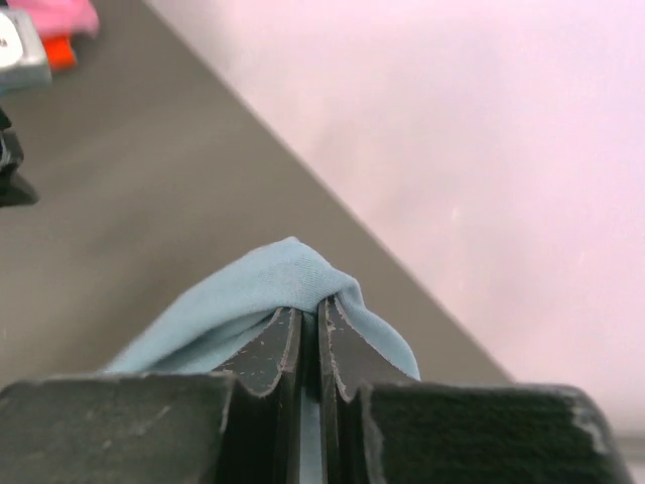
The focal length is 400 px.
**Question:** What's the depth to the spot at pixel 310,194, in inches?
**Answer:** 26.5 in.

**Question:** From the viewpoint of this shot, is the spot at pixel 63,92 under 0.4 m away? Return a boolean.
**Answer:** False

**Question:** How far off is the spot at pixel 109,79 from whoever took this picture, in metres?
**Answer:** 0.620 m.

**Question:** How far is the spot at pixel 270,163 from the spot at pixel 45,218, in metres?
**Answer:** 0.331 m.

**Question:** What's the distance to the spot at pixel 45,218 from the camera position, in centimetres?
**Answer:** 51.0 cm.

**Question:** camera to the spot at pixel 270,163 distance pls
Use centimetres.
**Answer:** 66.6 cm.

